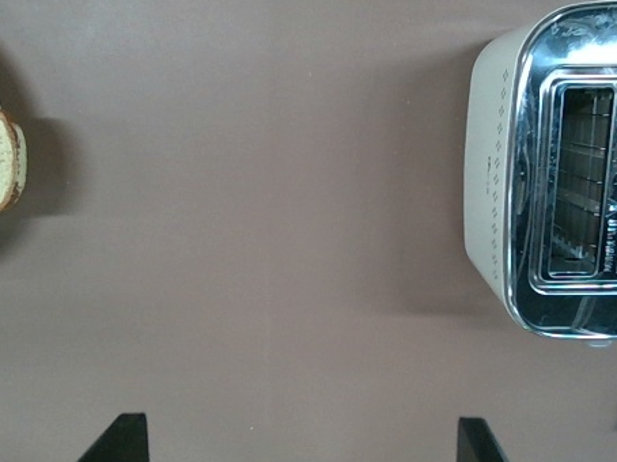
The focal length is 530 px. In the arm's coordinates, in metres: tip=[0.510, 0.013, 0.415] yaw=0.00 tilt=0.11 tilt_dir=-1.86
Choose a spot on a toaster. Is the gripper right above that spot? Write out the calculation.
Toaster: pixel (600, 105)
Where the gripper would land: (340, 207)
Offset right in the image: about 0.196 m
Offset up in the image: about 0.102 m
Image right, in the arm's axes = (cos(yaw), sin(yaw)) = (cos(0.00), sin(0.00)) = (1.000, 0.000)
Image up, in the arm's axes = (-sin(yaw), cos(yaw)) = (0.000, 1.000)
Move = offset right * image right + offset up * image up = 0.196 * (1.000, 0.000) + 0.102 * (0.000, 1.000) = (0.196, 0.102) m
New position = tip + move = (0.510, 0.013) + (0.196, 0.102) = (0.706, 0.115) m
Distance to move = sqrt(0.196^2 + 0.102^2) = 0.221 m
Lined up (within 0.02 m)? 0.221 >= 0.02, so no
